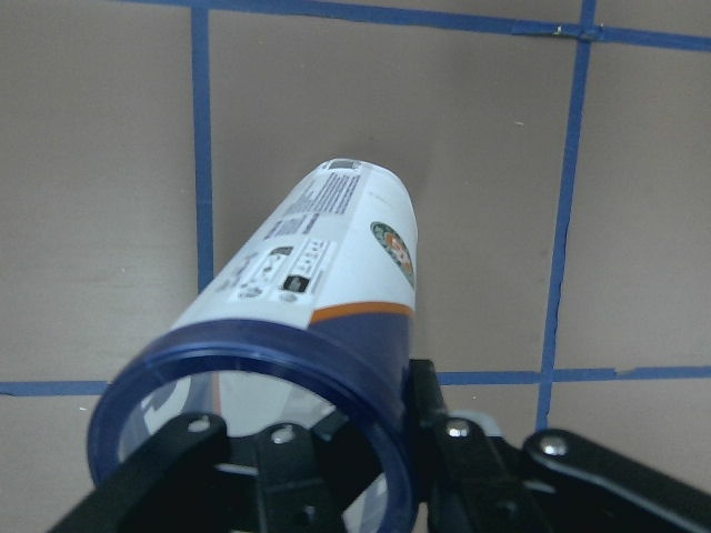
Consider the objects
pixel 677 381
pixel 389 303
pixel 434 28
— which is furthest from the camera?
pixel 677 381

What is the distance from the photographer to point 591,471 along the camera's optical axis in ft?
0.322

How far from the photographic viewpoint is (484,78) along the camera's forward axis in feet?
1.108

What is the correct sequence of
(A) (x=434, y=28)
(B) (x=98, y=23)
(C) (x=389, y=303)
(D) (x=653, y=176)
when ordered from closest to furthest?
1. (C) (x=389, y=303)
2. (B) (x=98, y=23)
3. (A) (x=434, y=28)
4. (D) (x=653, y=176)

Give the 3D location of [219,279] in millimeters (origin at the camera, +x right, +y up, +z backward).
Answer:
(-44, -4, -157)

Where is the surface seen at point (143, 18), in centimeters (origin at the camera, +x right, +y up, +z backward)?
(-12.7, 14.1, -29.7)

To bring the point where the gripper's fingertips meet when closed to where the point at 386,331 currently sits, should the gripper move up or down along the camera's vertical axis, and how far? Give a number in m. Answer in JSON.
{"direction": "up", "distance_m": 0.020}

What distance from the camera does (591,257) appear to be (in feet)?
1.234

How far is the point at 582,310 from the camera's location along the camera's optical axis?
0.383 m

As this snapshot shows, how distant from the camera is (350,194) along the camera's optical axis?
0.217m

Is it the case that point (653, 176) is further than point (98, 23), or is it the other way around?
point (653, 176)

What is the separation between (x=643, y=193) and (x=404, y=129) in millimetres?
183

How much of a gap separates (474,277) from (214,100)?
0.673 ft

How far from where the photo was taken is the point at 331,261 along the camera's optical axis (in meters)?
0.158

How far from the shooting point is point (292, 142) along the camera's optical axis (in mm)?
324

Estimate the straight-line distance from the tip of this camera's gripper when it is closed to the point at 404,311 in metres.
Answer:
0.025

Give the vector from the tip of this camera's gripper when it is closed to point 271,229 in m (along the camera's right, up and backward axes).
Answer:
(-0.045, 0.051, -0.027)

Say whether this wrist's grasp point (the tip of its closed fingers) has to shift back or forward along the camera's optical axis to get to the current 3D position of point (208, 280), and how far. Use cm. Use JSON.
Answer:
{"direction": "forward", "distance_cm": 17.3}

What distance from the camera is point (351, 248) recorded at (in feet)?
0.556

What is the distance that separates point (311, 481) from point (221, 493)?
0.055ft

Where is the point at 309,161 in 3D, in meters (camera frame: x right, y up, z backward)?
(-0.035, 0.065, -0.329)

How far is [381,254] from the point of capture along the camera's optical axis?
176 millimetres

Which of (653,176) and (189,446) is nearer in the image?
(189,446)

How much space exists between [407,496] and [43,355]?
0.291 metres

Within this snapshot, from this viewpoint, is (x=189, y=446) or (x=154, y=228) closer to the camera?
(x=189, y=446)

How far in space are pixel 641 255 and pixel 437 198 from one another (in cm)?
16.5

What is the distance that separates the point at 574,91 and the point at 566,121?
20 millimetres
